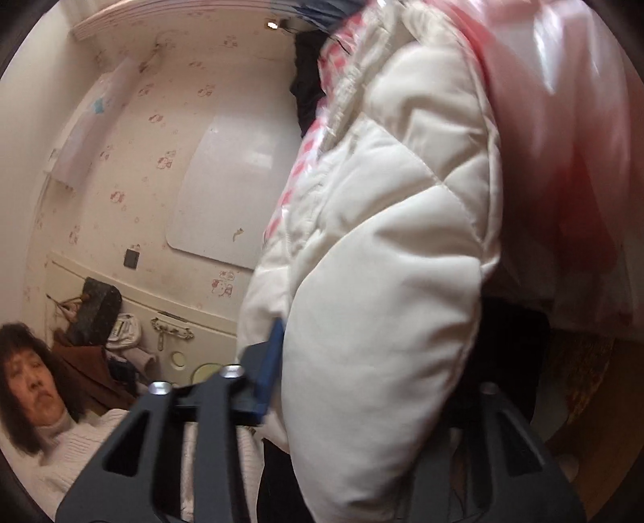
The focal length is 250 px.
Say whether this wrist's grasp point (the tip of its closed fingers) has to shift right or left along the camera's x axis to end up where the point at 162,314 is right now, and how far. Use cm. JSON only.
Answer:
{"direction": "left", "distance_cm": 74.6}

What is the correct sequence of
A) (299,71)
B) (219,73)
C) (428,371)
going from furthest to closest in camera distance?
(219,73)
(299,71)
(428,371)

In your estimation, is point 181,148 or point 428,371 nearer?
point 428,371

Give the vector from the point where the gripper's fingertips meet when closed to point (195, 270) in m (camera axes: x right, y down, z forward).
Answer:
(-0.579, 0.002, 0.911)

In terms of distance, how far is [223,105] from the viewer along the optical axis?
1139 mm

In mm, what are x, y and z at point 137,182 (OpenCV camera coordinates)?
(-998, -433, 1025)

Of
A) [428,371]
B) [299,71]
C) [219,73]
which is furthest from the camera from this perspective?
[219,73]

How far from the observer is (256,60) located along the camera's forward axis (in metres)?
1.199

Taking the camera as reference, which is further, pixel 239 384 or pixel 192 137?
pixel 192 137

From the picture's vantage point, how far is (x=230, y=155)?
3.661ft

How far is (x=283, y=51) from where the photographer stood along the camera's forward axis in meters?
1.132

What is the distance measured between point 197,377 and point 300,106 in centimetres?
138.5

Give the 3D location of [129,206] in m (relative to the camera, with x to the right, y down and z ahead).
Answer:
(-1.026, -0.301, 1.007)

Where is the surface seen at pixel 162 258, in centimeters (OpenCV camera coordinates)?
(-76.2, -2.0, 101.8)

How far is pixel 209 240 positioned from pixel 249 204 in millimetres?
251

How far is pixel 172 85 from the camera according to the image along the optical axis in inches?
43.26

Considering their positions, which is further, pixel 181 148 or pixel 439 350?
pixel 181 148

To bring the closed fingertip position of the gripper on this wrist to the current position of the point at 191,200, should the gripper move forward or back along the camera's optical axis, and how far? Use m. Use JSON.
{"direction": "forward", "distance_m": 0.935}

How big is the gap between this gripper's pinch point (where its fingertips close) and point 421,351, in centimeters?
7.3

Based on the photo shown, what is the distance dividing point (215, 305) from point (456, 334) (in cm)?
111.8

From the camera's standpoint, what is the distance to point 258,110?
116.4cm

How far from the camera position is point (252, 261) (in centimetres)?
107.9

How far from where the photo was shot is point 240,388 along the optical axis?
0.071 m

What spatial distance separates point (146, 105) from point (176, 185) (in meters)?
0.745

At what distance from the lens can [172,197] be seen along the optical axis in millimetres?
1052

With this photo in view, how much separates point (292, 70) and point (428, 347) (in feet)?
5.628

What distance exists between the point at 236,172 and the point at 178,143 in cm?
42.2
